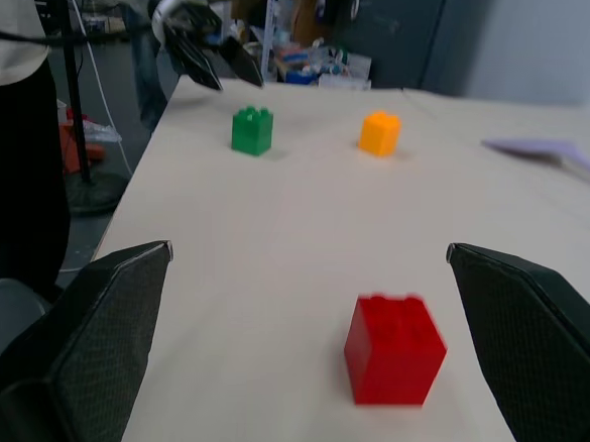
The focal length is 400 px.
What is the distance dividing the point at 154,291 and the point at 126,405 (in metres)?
0.024

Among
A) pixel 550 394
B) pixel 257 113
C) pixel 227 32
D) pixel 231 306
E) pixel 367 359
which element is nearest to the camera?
pixel 550 394

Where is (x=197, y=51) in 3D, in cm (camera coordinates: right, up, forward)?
(-11.3, 19.5, 46.0)

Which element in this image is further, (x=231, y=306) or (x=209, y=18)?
(x=209, y=18)

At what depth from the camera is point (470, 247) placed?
9.1cm

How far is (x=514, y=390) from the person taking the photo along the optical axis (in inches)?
2.90

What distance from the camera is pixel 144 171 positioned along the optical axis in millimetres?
344

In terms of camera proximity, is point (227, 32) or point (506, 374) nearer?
point (506, 374)

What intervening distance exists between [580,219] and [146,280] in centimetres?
38.8

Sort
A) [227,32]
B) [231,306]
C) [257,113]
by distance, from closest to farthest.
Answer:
[231,306], [257,113], [227,32]

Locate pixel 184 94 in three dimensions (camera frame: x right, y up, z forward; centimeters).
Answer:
(-15.0, 17.1, 53.8)

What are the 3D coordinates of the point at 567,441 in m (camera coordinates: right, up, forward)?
(0.041, -0.034, 0.061)

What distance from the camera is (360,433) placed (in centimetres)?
16.0

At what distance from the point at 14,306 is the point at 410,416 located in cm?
30.6

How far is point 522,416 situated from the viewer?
71mm

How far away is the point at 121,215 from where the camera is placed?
280mm

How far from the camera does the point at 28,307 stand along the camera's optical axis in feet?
1.068

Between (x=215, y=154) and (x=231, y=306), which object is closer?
(x=231, y=306)

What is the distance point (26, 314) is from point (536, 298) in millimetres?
367

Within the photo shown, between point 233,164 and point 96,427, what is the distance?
32.6 cm

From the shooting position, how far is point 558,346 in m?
0.063

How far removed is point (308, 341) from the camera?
19.8 centimetres

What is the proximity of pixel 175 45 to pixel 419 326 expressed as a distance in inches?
16.65
